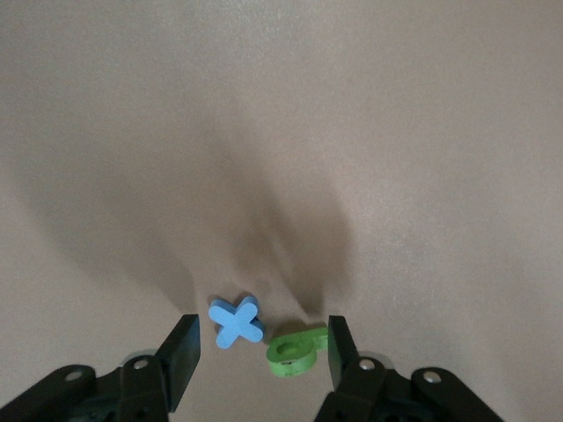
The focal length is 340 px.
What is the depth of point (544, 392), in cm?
18.1
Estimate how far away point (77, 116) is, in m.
0.15
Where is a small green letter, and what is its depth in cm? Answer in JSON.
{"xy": [295, 354], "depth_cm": 15.9}
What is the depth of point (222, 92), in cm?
14.9
